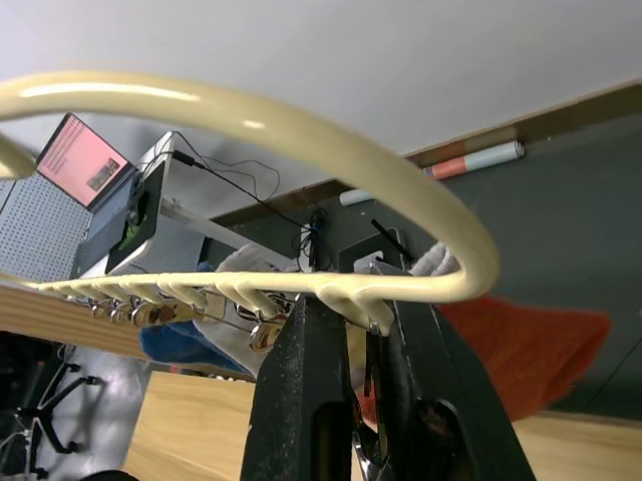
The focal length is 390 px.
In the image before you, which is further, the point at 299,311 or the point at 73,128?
the point at 73,128

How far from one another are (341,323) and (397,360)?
1.2 cm

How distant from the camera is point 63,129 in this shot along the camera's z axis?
105.6cm

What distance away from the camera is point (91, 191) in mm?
1219

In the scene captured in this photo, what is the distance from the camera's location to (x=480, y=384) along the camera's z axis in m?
0.063

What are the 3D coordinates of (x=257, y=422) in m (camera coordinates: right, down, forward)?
(-0.010, 0.029, 0.061)

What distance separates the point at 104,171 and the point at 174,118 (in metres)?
1.276

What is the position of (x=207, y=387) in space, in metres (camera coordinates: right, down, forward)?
(-0.146, 0.192, 0.499)

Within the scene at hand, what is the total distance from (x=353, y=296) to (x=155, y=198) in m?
1.016

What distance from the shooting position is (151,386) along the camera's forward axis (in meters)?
0.583

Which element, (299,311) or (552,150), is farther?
(552,150)

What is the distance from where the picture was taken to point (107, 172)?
115.2 centimetres

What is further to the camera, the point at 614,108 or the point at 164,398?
the point at 614,108

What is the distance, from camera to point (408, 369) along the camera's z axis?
0.210 feet

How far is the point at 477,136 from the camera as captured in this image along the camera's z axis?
103.4cm

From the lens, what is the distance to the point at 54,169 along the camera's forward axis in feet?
3.851

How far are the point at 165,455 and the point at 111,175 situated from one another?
91.2cm
